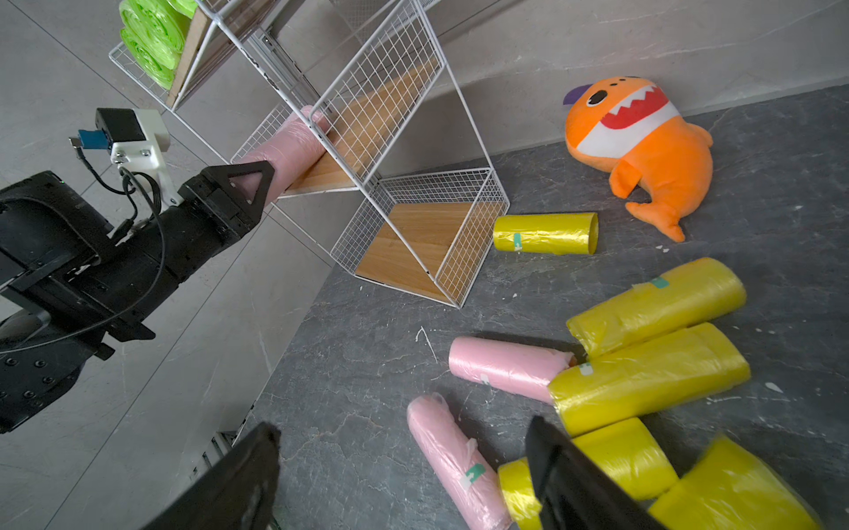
### Straight-line distance, gripper fingertips to the outermost pink roll at (467, 475)?
[A] 251 mm [B] 116 mm [C] 54 mm
A

### Please report the distance between the fingertips and the yellow roll at (700, 291).
[A] 723 mm [B] 312 mm [C] 475 mm
B

